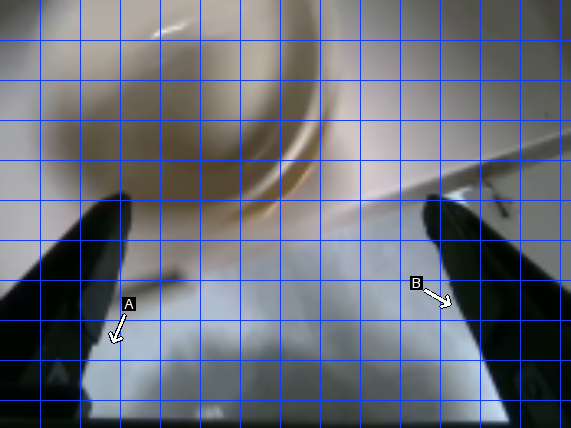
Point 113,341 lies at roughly 72 cm from the camera.
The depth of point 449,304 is 61 cm.
